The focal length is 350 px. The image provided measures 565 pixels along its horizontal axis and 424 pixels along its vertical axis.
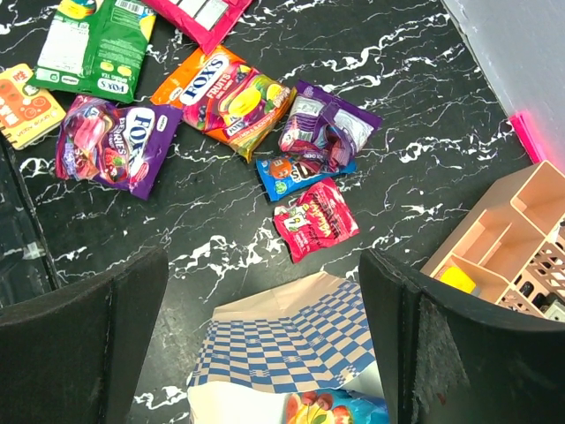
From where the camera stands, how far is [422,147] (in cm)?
52.7

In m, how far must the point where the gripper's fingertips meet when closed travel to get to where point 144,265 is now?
0.049

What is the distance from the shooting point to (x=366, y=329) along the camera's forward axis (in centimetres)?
22.0

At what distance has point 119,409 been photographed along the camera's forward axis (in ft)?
0.336

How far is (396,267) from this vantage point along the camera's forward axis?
11.7cm

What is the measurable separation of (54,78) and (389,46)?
1.643ft

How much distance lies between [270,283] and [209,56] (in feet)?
1.121

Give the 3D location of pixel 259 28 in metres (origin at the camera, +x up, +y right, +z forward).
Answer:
(0.290, -0.037, 0.536)

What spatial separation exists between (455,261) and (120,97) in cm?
50.7

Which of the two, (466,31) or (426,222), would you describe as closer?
(426,222)

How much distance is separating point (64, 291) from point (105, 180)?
1.294 feet

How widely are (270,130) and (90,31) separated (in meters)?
0.287

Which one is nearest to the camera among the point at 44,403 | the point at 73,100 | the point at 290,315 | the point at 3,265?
the point at 44,403

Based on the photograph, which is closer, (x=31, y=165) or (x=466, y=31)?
(x=31, y=165)

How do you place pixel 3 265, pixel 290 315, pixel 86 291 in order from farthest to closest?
pixel 3 265 > pixel 290 315 > pixel 86 291

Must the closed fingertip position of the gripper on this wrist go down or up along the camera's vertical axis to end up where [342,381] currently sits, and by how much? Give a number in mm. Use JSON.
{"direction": "down", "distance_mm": 70}

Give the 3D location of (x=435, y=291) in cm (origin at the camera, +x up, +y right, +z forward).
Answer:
(-2.1, 4.1, 9.4)

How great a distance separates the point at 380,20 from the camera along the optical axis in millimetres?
561

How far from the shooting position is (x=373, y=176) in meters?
0.511

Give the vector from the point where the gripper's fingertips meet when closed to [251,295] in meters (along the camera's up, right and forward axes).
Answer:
(-0.090, -0.035, 0.313)

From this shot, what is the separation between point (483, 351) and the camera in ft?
0.209

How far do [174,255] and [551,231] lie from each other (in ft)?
1.575

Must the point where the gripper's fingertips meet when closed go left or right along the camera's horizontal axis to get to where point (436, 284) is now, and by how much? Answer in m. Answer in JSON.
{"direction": "right", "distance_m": 0.052}

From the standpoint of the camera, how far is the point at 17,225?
452 mm

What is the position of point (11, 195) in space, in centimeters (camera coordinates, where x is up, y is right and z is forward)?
(2.6, -36.3, 45.9)

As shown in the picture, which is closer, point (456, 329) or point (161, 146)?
point (456, 329)

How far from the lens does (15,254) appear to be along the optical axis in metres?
0.445
